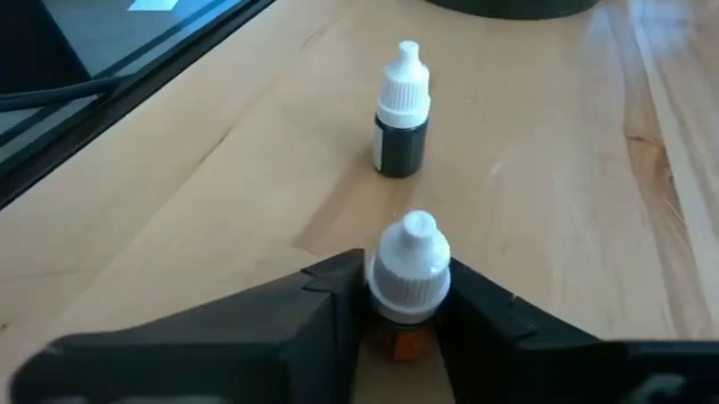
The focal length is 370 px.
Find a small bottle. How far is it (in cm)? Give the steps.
Location: (402, 104)
Edges: (393, 176), (412, 41)
Size in the image = √((412 − 393)² + (176 − 41)²) = 136 px
Physical size ≈ 4.6 cm
Depth = focal length × physical size ÷ size in the image = 370 × 4.6 ÷ 136 = 12.5 cm
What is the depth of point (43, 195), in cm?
12.8
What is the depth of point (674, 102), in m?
0.170
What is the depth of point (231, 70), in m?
0.182
